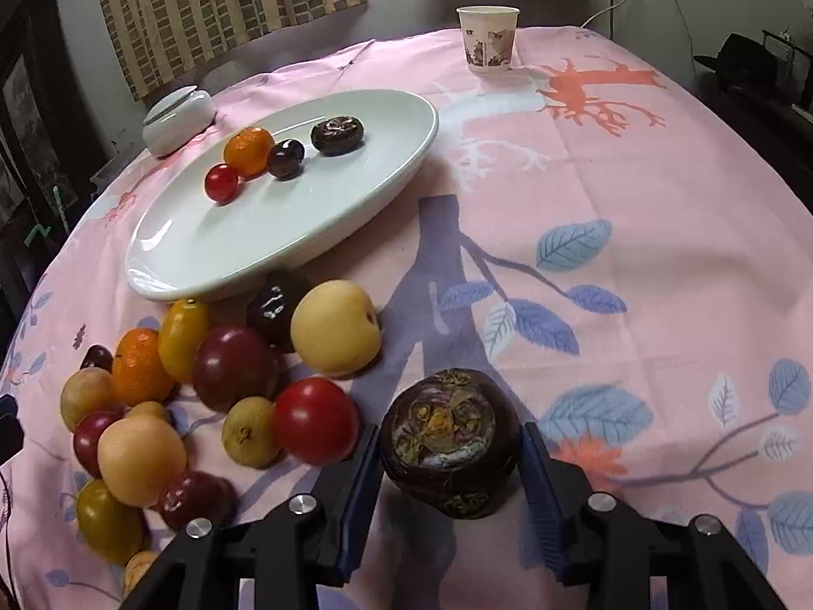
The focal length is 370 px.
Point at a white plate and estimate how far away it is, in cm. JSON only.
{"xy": [190, 247], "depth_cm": 21.9}
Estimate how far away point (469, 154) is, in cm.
23.4
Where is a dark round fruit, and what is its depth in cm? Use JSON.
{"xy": [340, 134], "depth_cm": 24.3}
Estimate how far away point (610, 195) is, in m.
0.188
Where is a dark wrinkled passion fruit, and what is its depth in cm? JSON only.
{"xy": [450, 431], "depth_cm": 10.4}
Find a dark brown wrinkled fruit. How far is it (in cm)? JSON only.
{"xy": [273, 304], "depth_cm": 15.2}
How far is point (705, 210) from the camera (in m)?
0.172
